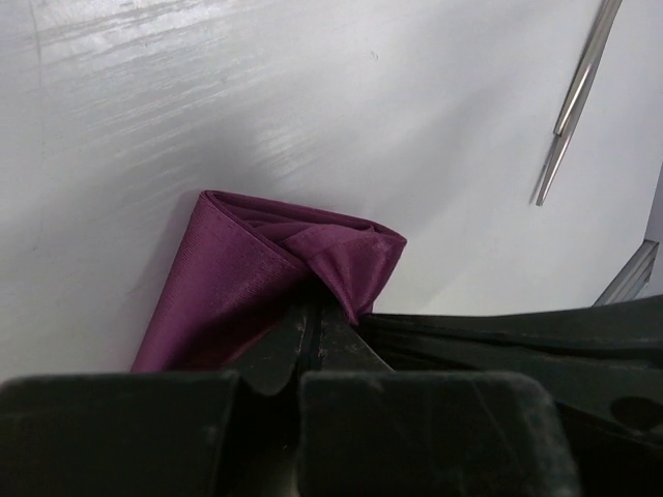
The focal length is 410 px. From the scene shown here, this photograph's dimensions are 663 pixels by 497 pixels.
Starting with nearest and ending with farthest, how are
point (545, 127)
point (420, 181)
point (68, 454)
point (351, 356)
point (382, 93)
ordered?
1. point (68, 454)
2. point (351, 356)
3. point (382, 93)
4. point (420, 181)
5. point (545, 127)

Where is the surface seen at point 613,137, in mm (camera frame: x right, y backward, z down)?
(240, -344, -101)

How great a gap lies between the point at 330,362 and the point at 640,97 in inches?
16.41

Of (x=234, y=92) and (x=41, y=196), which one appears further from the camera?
(x=234, y=92)

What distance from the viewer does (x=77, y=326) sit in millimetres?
113

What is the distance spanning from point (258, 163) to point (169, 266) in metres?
0.04

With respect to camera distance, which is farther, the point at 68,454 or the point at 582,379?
the point at 582,379

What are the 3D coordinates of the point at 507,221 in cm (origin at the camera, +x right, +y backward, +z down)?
(11.3, -26.4, -2.2)

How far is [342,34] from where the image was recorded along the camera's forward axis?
0.454ft

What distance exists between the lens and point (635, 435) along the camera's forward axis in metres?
0.08

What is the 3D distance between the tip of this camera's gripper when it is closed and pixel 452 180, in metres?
0.10

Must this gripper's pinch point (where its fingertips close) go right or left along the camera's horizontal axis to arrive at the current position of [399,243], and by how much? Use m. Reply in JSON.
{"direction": "right", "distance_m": 0.027}

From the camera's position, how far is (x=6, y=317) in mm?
102

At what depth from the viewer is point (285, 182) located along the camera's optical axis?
14.3 centimetres

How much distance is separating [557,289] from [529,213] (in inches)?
5.20

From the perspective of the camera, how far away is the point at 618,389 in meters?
0.08

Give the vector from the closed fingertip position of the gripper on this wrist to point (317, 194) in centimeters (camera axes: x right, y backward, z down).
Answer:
(-0.1, -0.5, -3.9)

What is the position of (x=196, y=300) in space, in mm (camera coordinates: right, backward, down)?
(-39, -114, 13)

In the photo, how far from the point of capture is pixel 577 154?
30.5 cm

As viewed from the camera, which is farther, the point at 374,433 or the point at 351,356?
the point at 351,356

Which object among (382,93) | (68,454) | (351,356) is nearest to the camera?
(68,454)

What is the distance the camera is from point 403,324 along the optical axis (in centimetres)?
12.1

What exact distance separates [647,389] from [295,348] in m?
0.07

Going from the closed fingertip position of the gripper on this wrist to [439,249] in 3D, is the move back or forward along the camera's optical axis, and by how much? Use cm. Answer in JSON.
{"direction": "forward", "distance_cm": 7.3}

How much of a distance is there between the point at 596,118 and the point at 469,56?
0.18 meters

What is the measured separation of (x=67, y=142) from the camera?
0.322ft
